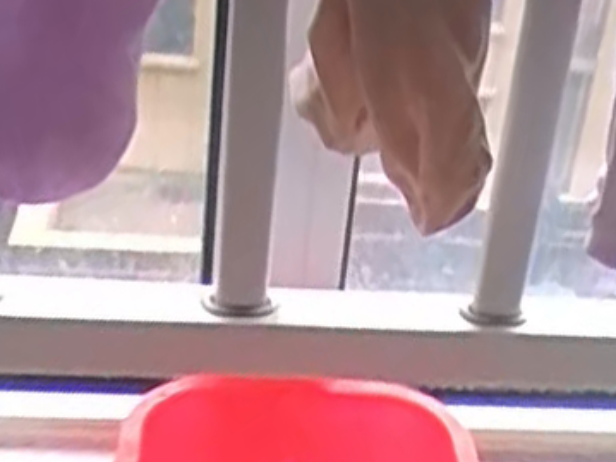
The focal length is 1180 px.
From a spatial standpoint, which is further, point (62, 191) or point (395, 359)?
point (395, 359)

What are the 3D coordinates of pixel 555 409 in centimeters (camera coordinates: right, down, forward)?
(15.0, 10.9, 71.3)

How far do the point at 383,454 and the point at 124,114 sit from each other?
26.6cm

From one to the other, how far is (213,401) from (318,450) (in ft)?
0.21

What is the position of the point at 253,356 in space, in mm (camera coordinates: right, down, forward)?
(-28, 64, 603)

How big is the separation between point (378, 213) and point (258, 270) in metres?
0.13

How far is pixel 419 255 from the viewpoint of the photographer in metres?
0.68

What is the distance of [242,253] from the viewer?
0.54 meters

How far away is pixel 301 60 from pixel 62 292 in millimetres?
151

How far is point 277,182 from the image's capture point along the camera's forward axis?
0.53 meters

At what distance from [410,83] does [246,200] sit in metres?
0.11

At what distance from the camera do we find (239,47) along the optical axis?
49.7 centimetres

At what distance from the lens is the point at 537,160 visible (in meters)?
0.52

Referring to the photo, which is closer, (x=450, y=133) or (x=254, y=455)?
(x=450, y=133)

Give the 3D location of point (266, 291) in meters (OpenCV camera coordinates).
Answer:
(-0.019, 0.028, 0.556)

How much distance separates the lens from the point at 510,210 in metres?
0.54

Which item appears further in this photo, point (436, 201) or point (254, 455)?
point (254, 455)

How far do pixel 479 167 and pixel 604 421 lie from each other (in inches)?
11.39

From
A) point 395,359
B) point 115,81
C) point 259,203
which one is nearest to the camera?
point 115,81

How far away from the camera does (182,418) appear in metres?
0.65

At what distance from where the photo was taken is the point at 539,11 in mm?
488

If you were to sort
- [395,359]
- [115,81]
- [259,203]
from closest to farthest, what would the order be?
[115,81] < [259,203] < [395,359]

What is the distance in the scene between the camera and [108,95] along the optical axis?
47.0cm
